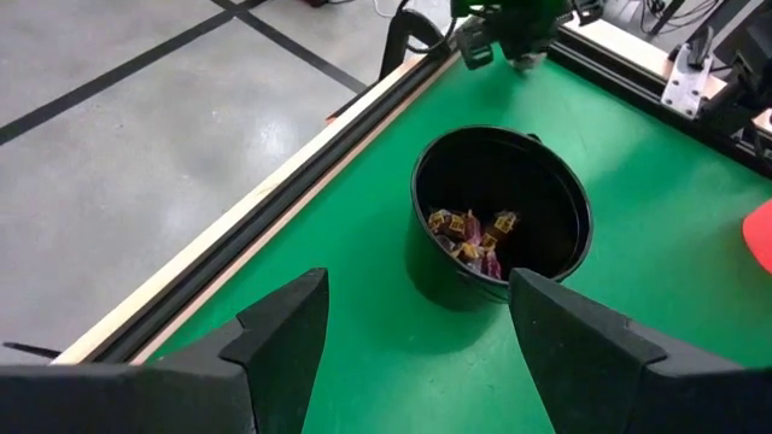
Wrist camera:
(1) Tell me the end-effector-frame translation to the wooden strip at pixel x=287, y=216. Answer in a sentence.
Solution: The hand-frame displacement from the fingertips to the wooden strip at pixel x=287, y=216 is 11.2 cm left, 7.4 cm down and 27.1 cm forward.
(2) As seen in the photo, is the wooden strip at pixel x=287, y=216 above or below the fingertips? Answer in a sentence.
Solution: In the photo, the wooden strip at pixel x=287, y=216 is above the fingertips.
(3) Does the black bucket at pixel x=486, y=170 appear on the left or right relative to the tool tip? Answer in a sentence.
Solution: For alignment with the black bucket at pixel x=486, y=170, the direction of travel is right.
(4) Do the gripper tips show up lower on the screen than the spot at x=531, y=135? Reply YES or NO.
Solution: YES.
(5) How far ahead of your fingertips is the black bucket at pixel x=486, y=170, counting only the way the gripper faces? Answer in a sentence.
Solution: Ignoring sideways offset, the black bucket at pixel x=486, y=170 is ahead of the fingertips along the gripper's axis by 26.6 cm.
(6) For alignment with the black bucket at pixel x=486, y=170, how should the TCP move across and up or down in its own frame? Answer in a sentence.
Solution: The alignment correction needed for the black bucket at pixel x=486, y=170 in the gripper's frame is 8.1 cm right and 2.6 cm down.
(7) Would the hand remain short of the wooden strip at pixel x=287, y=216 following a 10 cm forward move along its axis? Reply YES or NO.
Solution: YES
